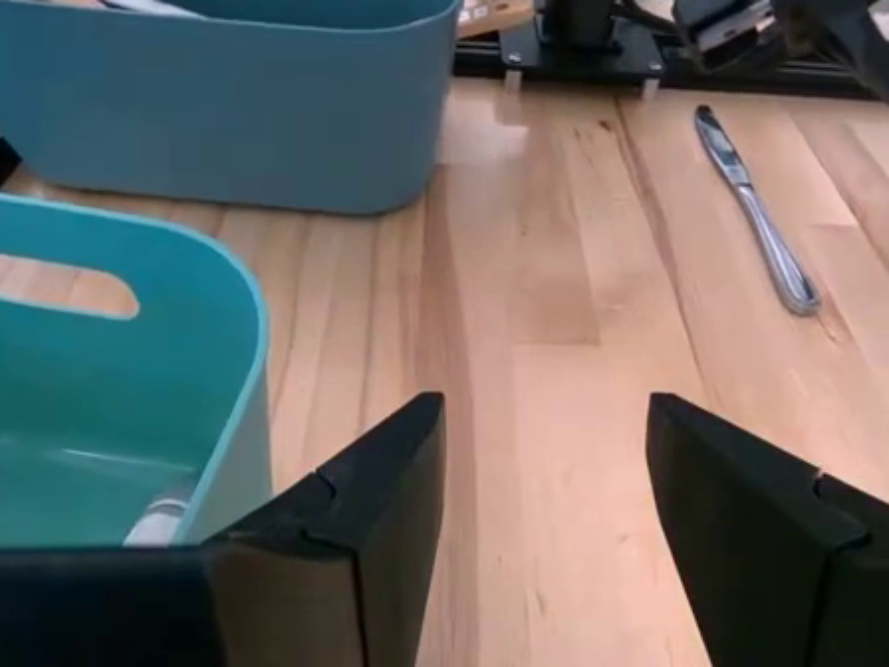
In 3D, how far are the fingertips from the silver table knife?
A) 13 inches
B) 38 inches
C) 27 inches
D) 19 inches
A
